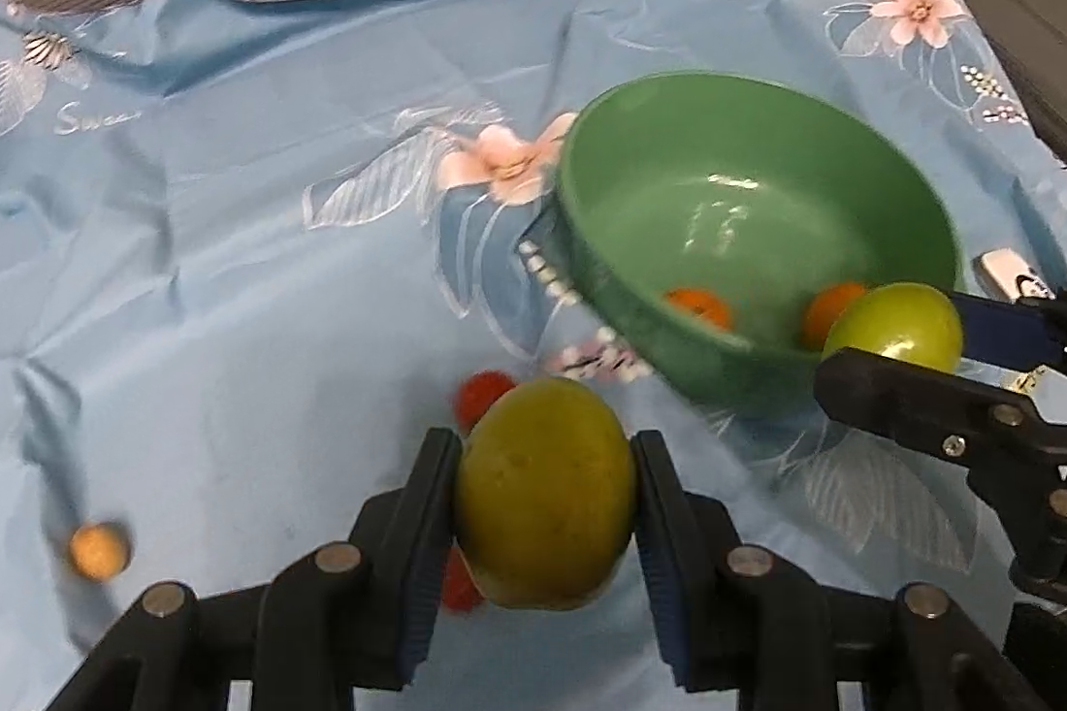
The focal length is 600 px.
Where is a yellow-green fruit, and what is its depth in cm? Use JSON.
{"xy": [545, 506], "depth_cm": 9.3}
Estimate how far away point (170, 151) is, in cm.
37.9
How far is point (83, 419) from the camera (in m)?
0.243
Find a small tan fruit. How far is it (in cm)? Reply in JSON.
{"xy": [99, 548], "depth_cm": 18.7}
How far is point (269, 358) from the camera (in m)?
0.279
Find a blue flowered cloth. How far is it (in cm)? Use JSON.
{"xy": [210, 265], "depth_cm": 28.4}
